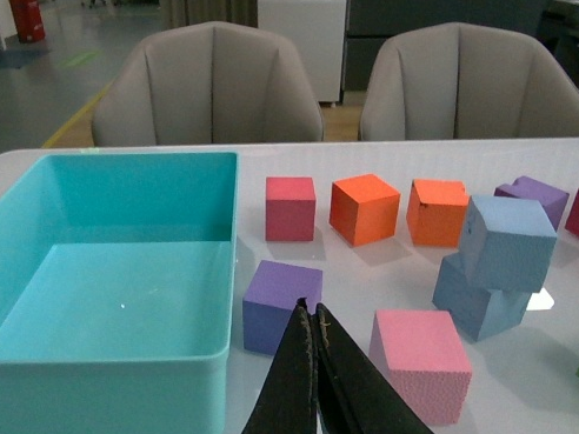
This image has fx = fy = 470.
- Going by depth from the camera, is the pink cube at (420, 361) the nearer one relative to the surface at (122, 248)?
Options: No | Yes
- Yes
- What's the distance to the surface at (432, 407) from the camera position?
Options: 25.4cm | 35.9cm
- 35.9cm
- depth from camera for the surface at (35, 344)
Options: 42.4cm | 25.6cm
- 42.4cm
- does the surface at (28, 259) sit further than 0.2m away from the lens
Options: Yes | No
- Yes
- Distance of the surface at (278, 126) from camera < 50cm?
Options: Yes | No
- No
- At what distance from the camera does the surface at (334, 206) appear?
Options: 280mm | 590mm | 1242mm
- 590mm
